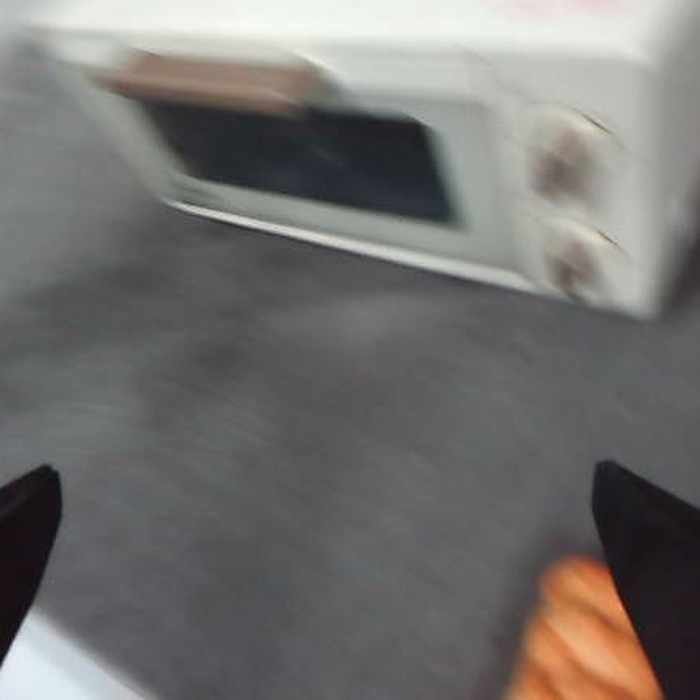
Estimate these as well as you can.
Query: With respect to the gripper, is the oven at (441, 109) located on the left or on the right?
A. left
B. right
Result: B
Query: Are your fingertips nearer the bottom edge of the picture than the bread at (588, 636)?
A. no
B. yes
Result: A
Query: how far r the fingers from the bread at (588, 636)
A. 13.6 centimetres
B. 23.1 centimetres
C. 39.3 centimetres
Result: B
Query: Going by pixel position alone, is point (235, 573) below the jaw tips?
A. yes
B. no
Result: A
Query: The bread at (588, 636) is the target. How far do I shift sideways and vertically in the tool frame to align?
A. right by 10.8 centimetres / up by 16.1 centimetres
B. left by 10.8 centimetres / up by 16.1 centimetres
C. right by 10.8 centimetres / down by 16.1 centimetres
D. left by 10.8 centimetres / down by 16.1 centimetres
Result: C
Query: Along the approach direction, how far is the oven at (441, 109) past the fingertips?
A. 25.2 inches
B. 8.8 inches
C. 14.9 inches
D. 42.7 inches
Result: B
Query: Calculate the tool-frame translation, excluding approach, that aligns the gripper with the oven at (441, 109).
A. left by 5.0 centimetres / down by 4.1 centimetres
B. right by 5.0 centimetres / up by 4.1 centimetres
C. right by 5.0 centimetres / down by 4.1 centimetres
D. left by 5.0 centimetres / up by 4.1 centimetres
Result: B
